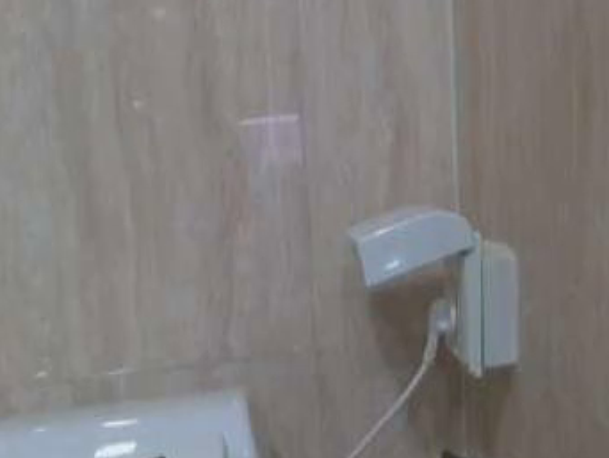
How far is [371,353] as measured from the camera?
2.129ft

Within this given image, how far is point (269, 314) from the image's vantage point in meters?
0.64

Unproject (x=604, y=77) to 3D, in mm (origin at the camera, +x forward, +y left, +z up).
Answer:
(401, -201, 75)

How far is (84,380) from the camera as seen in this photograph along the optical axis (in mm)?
624

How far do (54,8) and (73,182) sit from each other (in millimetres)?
135

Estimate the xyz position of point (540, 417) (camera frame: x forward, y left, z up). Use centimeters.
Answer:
(50.0, -20.6, -12.4)

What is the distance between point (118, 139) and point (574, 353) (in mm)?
466

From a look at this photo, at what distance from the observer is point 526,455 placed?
1.741 feet

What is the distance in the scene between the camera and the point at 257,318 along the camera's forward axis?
637 millimetres

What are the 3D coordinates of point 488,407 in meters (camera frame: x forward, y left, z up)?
(0.600, -0.193, -0.140)

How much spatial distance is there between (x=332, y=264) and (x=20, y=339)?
349 mm

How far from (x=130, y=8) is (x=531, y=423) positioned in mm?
501

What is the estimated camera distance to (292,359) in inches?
25.25

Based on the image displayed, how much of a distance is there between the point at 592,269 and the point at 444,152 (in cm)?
24.3

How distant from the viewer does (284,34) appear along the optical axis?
63.2cm

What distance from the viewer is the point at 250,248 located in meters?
0.64

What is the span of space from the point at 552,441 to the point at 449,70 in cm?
30.5

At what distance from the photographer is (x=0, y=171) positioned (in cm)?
60.8
